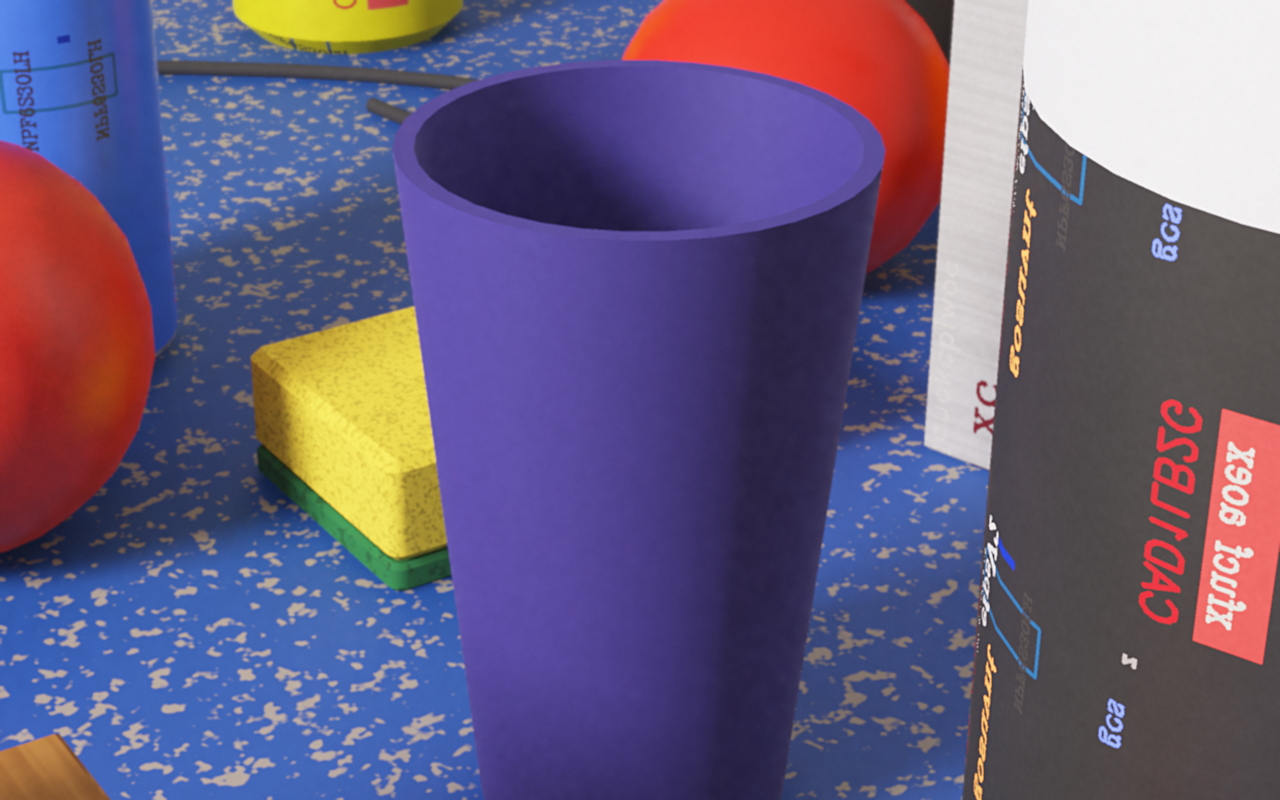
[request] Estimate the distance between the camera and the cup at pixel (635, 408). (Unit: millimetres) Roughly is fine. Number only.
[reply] 351
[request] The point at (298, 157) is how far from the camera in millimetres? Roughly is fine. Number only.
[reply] 660
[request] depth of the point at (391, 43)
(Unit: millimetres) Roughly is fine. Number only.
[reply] 729
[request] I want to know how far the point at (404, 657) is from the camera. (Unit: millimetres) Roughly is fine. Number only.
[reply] 450
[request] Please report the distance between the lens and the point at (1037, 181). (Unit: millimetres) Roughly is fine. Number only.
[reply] 258
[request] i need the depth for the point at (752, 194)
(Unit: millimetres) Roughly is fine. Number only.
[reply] 398
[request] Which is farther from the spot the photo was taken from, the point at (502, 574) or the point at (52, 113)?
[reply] point at (52, 113)
